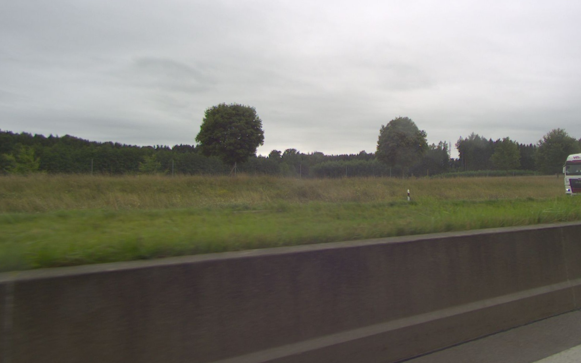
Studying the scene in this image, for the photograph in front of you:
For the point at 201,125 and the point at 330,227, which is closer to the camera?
the point at 330,227

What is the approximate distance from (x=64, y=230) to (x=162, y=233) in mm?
1085

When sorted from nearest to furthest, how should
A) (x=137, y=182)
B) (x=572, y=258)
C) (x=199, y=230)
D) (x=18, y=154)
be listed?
(x=199, y=230)
(x=572, y=258)
(x=137, y=182)
(x=18, y=154)

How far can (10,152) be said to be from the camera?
35.6 m

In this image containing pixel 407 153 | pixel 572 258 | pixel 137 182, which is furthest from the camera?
pixel 407 153

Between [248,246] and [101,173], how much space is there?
26.1 m

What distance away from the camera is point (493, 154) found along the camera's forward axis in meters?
63.7

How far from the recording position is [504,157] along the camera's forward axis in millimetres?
62551

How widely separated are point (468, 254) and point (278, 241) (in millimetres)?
1890

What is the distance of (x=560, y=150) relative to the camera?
69272 mm

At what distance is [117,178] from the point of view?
26408mm

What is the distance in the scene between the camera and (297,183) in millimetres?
29905

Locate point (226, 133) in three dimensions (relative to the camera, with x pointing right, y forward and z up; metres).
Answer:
(-6.03, 37.59, 4.42)

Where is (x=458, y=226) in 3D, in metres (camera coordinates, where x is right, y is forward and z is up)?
(1.72, 3.91, -0.44)

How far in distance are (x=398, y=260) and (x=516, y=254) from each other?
1.62 meters

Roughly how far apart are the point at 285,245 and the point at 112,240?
51.0 inches

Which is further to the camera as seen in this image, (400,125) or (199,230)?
(400,125)

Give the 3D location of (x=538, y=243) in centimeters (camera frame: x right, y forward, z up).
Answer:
(271, 412, -65)

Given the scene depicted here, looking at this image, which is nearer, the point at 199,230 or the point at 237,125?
the point at 199,230

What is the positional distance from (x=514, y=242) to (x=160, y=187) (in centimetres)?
2464

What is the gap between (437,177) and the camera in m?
39.1

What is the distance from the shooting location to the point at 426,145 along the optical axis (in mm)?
47617

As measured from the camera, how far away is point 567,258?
4322mm
